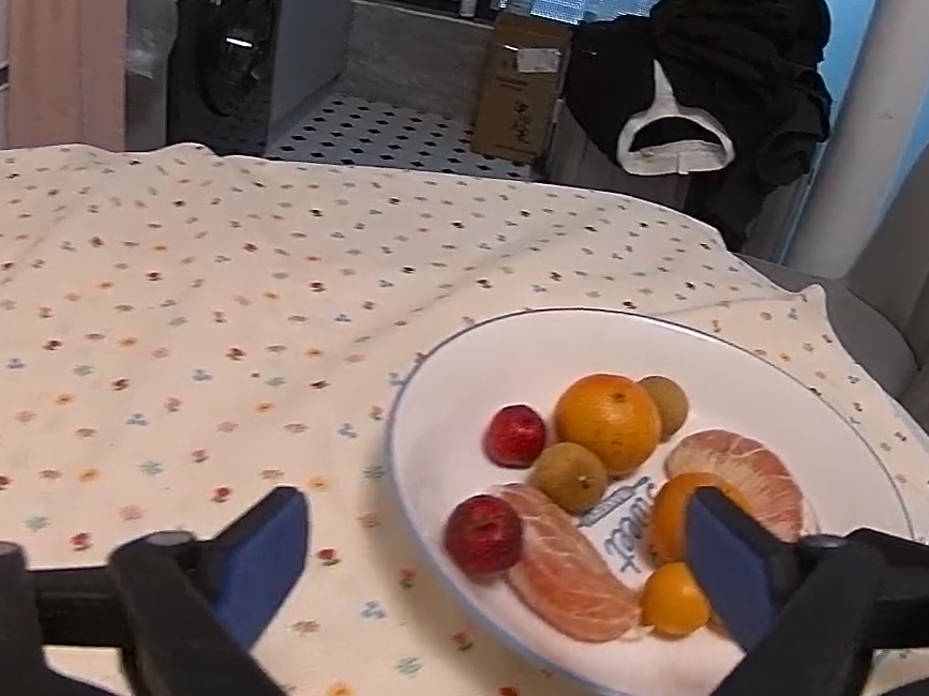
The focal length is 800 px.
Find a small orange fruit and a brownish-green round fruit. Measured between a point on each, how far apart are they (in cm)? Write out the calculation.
Small orange fruit: pixel (605, 415), depth ≈ 30.9 cm
Brownish-green round fruit: pixel (570, 473), depth ≈ 29.3 cm
Gap in the image plane ≈ 2.5 cm
Depth gap = 30.9 - 29.3 = 1.6 cm
Total distance = sqrt(gap in the image plane^2 + depth gap^2) = sqrt(2.5^2 + 1.6^2) = 3.0 cm
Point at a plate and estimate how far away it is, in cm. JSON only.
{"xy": [522, 357], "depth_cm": 34.5}
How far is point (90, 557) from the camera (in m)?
0.236
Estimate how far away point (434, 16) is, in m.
2.639
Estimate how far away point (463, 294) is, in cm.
41.8
